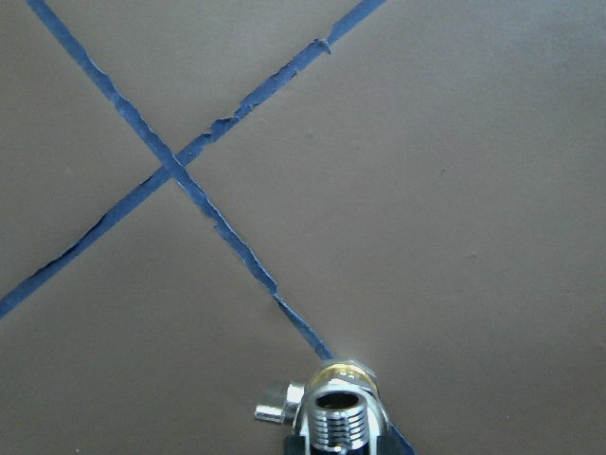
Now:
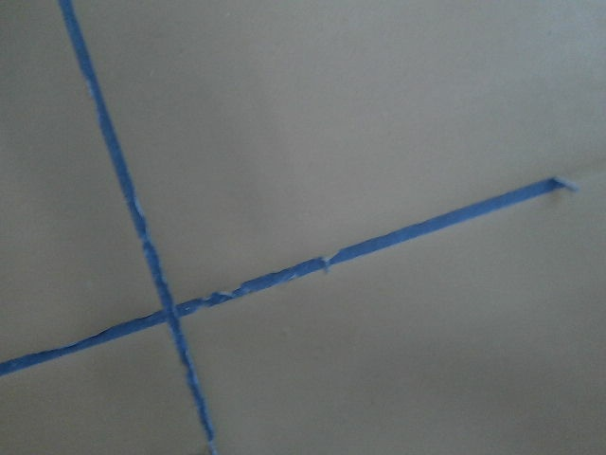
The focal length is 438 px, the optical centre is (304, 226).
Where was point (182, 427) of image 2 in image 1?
[234, 293]
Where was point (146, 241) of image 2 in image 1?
[118, 99]
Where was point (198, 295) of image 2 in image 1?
[197, 132]
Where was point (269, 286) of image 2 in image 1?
[273, 92]
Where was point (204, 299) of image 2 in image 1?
[207, 133]
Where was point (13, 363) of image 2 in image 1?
[8, 300]
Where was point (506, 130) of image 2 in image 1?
out of view
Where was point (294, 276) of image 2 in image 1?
[296, 70]
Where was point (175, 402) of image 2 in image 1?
[215, 265]
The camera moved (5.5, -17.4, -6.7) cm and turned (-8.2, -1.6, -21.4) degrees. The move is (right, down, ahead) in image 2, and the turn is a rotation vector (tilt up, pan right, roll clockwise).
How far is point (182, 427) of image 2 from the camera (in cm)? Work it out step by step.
Match in image 1: (234, 293)
Lens distortion: small
With the camera's turn undone = (234, 293) rotated by (8.2, 1.6, 21.4) degrees = (239, 204)
Parallax in y = 204 − 427 = -223 px
Pixels from centre = 204 − 226 = -22 px
Depth = (focal length × move down − pixels from centre × move ahead) ÷ parallax = (438 × (-17.4) − (-22) × (-6.7)) ÷ (-223) = (-7621.2 − 147.4) ÷ (-223) = -7768.6 ÷ (-223) = 34.8 cm
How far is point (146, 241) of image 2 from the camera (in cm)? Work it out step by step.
Match in image 1: (118, 99)
Lens distortion: small
With the camera's turn undone = (118, 99) rotated by (8.2, 1.6, 21.4) degrees = (195, -31)
Parallax in y = -31 − 241 = -272 px
Pixels from centre = -31 − 226 = -257 px
Depth = (focal length × move down − pixels from centre × move ahead) ÷ parallax = (438 × (-17.4) − (-257) × (-6.7)) ÷ (-272) = (-7621.2 − 1721.9) ÷ (-272) = -9343.1 ÷ (-272) = 34.3 cm
